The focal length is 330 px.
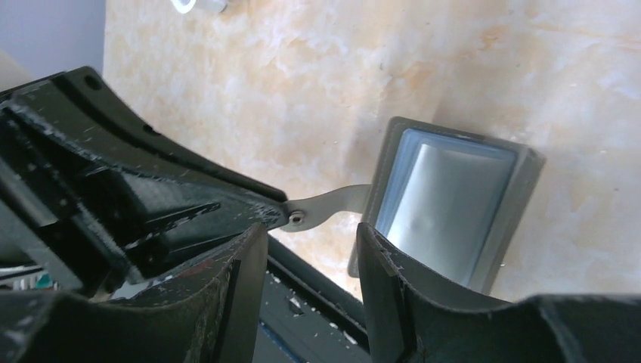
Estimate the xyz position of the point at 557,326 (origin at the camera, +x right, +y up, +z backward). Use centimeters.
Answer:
(2.3, -1.4, -3.2)

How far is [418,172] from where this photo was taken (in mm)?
177

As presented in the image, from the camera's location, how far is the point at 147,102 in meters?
0.458

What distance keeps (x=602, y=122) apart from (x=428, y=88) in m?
0.094

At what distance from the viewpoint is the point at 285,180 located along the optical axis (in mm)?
306

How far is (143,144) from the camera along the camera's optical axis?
6.06 inches

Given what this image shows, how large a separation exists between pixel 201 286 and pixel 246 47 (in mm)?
295

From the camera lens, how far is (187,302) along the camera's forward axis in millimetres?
63

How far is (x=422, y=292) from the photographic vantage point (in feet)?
0.241

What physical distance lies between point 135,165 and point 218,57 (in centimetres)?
24.9

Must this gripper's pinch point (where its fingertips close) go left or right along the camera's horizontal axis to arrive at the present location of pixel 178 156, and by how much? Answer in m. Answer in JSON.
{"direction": "left", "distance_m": 0.066}

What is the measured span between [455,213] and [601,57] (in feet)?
0.345

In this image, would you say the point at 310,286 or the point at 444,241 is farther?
the point at 310,286

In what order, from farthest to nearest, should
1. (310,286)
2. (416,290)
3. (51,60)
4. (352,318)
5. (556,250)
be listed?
(51,60) > (310,286) > (352,318) > (556,250) > (416,290)

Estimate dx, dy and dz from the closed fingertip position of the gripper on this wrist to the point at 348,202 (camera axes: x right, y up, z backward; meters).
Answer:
(0.019, 0.010, -0.037)

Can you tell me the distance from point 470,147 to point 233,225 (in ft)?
0.423

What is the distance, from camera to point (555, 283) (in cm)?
18.2

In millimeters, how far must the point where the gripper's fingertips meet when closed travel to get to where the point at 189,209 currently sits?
63

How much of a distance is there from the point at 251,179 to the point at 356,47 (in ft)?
0.464

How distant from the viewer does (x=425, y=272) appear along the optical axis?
0.089 metres

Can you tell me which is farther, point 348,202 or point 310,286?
point 310,286

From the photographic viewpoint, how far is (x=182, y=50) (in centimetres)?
39.2

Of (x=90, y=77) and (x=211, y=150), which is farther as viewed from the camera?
(x=211, y=150)

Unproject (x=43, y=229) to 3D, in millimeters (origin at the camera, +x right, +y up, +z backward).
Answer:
(-116, -19, -135)

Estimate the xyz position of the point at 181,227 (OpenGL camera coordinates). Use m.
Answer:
(-0.071, -0.022, -0.165)

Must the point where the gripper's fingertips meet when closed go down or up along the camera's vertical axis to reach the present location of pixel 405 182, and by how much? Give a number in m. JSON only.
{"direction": "up", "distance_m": 0.021}

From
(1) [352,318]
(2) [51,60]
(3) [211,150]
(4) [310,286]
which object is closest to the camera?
(1) [352,318]
